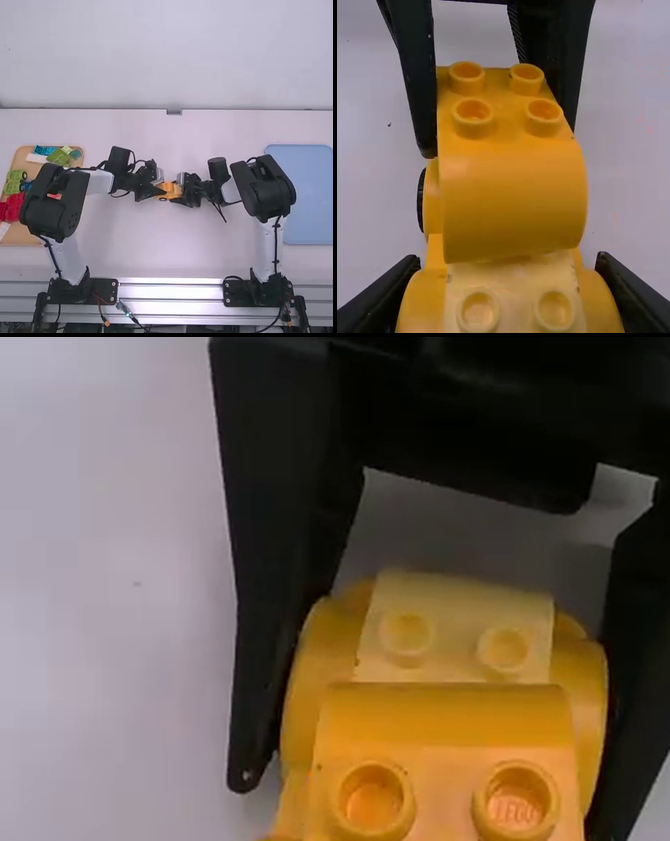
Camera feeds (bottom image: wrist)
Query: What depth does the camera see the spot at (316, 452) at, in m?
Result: 0.122
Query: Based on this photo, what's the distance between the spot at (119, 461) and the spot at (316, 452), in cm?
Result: 9.9
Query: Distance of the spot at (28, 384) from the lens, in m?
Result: 0.222
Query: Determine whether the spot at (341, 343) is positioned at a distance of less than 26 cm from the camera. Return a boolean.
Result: True
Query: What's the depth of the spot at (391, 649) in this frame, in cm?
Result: 12.4
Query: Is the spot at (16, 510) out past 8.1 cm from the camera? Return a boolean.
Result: True
